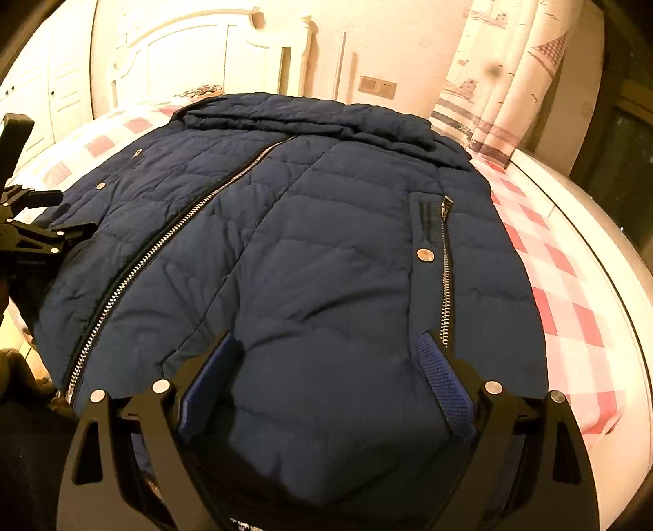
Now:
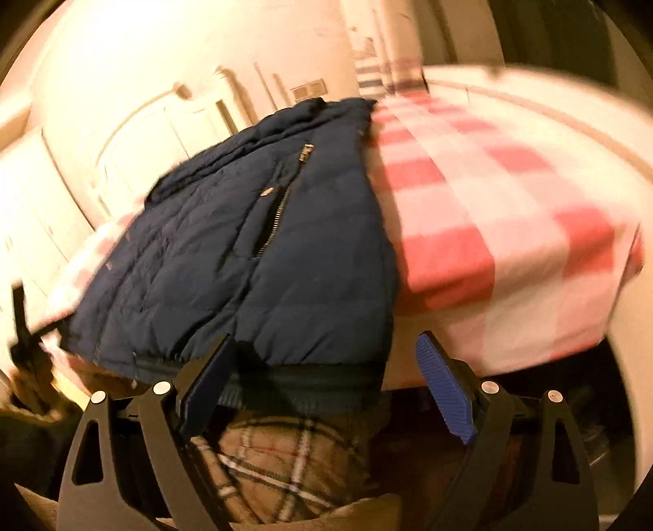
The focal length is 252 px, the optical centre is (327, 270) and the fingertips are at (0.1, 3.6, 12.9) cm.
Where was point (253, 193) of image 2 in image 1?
[406, 246]
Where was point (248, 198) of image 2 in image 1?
[401, 250]
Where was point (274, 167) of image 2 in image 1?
[407, 201]
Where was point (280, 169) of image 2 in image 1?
[420, 213]
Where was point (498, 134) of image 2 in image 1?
[577, 285]
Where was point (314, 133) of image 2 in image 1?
[441, 176]
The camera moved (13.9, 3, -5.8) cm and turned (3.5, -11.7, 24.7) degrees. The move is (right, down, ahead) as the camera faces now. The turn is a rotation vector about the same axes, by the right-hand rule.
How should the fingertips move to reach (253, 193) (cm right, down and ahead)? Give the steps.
Match in image 1: (406, 246)
Lens distortion: small
With the camera's turn undone = (406, 246) rotated by (-3.5, 11.7, -24.7) degrees = (449, 215)
Shift in x = 449 − 253 = 196 px
Pixels from centre = 449 − 327 = 122 px
Depth = (focal length × move right − pixels from centre × move ahead) / shift = (252 × 13.9 − 122 × (-5.8)) / 196 = (3502.8 − (-707.6)) / 196 = 4210.4 / 196 = 21.5 cm
Right of the camera ≈ -6.7 cm
Down from the camera ≈ -7.0 cm
Offset = (right, down, depth) − fingertips = (-6.7, -7.0, 21.5) − (0.1, 3.6, 12.9) = (-6.8, -10.6, 8.6) cm
Is that point where the fingertips would close? no
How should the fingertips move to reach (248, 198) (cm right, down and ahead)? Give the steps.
Match in image 1: (401, 250)
Lens distortion: small
With the camera's turn undone = (401, 250) rotated by (-3.5, 11.7, -24.7) degrees = (445, 221)
Shift in x = 445 − 248 = 197 px
Pixels from centre = 445 − 327 = 118 px
Depth = (focal length × move right − pixels from centre × move ahead) / shift = (252 × 13.9 − 118 × (-5.8)) / 197 = (3502.8 − (-684.4)) / 197 = 4187.2 / 197 = 21.3 cm
Right of the camera ≈ -7.1 cm
Down from the camera ≈ -6.5 cm
Offset = (right, down, depth) − fingertips = (-7.1, -6.5, 21.3) − (0.1, 3.6, 12.9) = (-7.2, -10.1, 8.4) cm
Is that point where the fingertips would close? no
